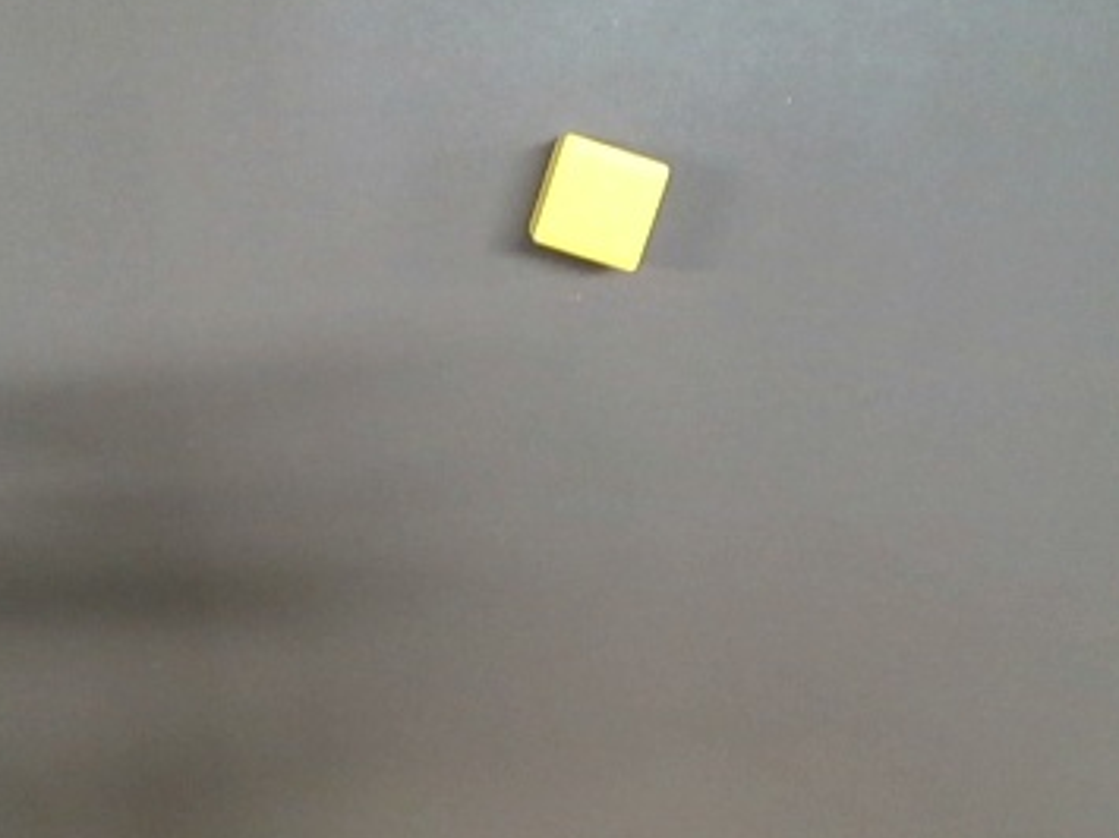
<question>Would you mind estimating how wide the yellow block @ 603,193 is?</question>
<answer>It's about 5.4 centimetres across.</answer>
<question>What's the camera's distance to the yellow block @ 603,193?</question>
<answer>It's roughly 56.3 centimetres from the lens.</answer>
